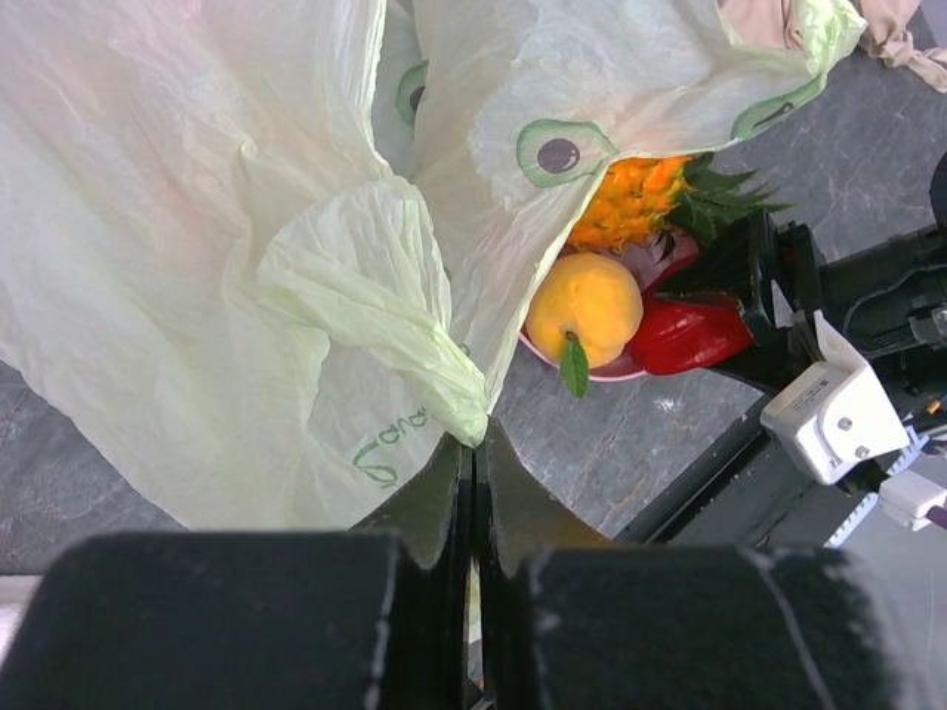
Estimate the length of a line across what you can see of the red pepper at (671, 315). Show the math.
Actual size ~ 6.9 cm
Edge pixels: (646, 288), (715, 363)
Size in pixels = sqrt((715 - 646)**2 + (363 - 288)**2) = 102 px
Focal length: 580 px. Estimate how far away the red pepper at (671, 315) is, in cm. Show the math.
Distance from the camera = focal length * actual size / size in pixels = 580 * 6.9 / 102 = 39.2 cm
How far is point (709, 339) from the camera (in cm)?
38.1
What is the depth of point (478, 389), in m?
0.125
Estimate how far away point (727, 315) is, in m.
0.374
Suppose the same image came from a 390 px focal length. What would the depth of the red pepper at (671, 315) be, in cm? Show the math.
Distance from the camera = focal length * actual size / size in pixels = 390 * 6.9 / 102 = 26.4 cm
